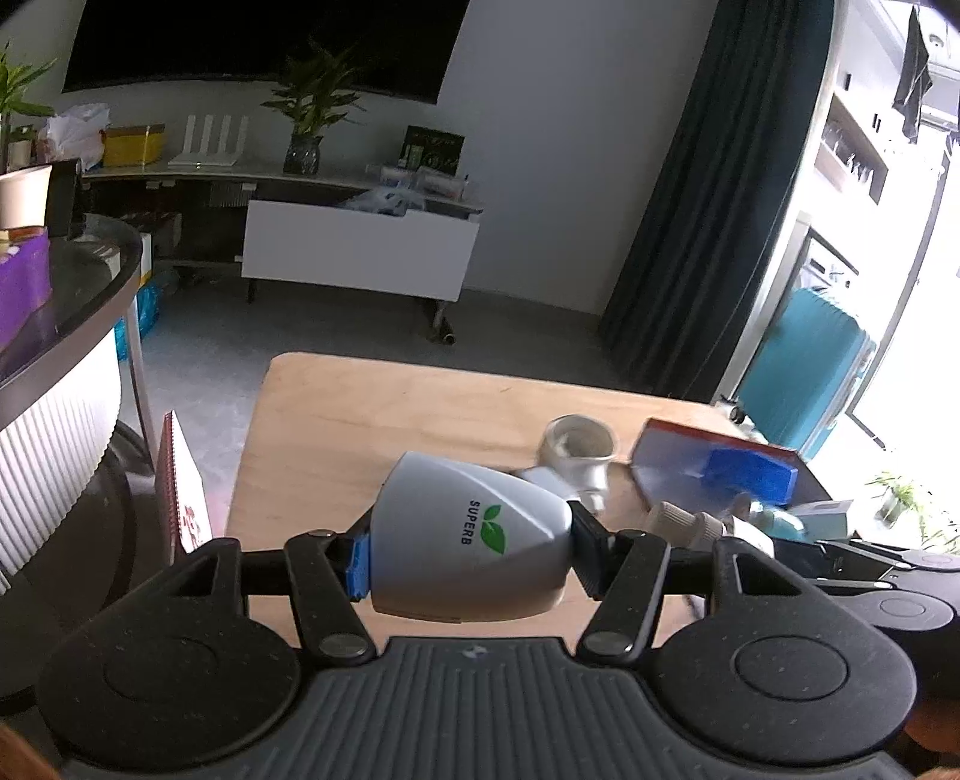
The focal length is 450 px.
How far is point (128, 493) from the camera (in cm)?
56.6
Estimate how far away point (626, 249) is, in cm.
167.3
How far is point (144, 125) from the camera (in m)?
0.863
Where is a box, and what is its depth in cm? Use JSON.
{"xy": [138, 144], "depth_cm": 86.7}
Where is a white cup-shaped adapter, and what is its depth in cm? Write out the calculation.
Pixel: (465, 540)
Edges: (370, 527), (571, 561)
Span in the image = sqrt((571 - 370)^2 + (561 - 527)^2) = 204 px
True span: about 5.6 cm
Distance = focal length * true span / span in the image = 450 * 5.6 / 204 = 12.4 cm
